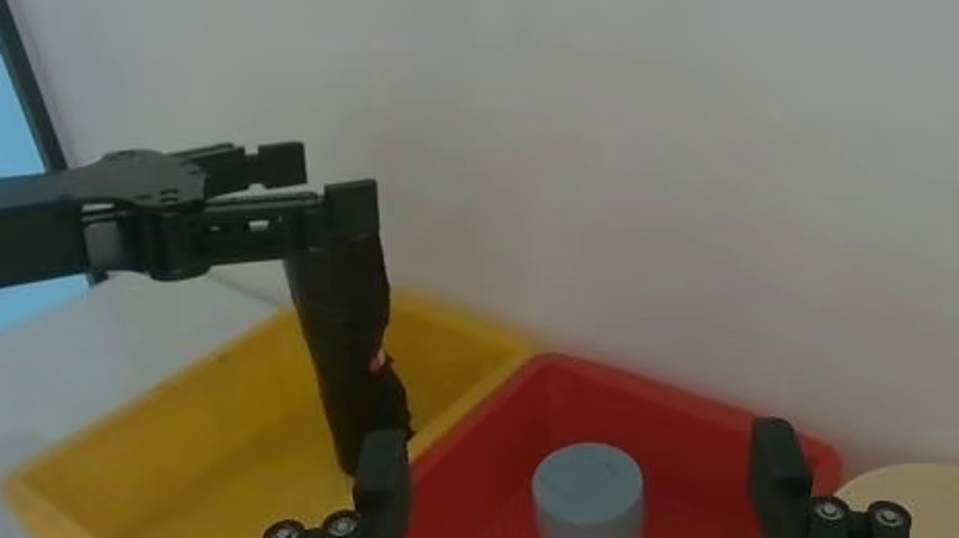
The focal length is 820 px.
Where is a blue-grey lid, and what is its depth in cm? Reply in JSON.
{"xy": [588, 483], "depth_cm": 35.8}
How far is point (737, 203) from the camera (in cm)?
38.1
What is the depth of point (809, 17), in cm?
31.8
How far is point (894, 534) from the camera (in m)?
0.140
